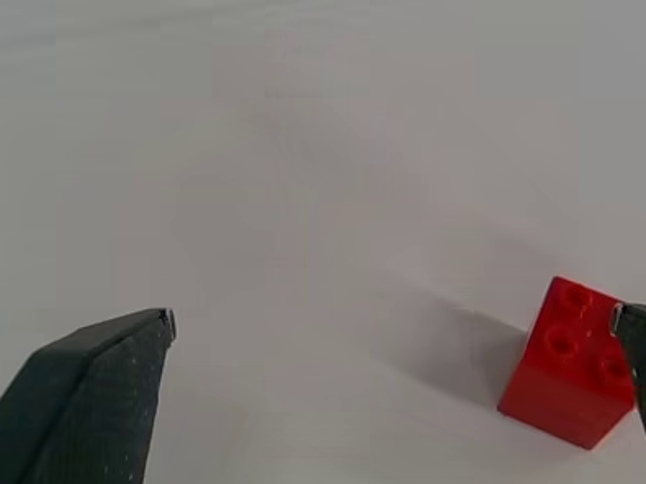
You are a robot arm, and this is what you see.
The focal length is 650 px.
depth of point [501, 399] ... 18.0 centimeters
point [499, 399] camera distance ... 18.9 centimeters
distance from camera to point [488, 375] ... 19.4 centimeters
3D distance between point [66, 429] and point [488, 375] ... 15.1 centimeters
